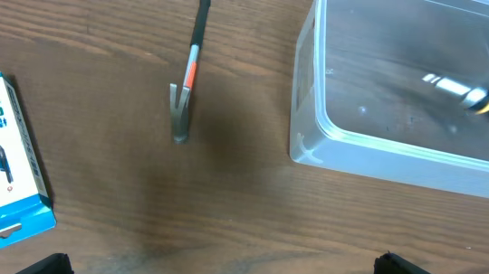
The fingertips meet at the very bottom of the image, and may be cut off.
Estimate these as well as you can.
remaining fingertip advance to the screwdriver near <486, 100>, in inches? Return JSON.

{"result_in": 7.4}

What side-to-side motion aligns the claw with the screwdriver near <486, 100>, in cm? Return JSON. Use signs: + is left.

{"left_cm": -22.7}

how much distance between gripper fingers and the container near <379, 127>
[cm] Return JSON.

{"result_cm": 30.0}

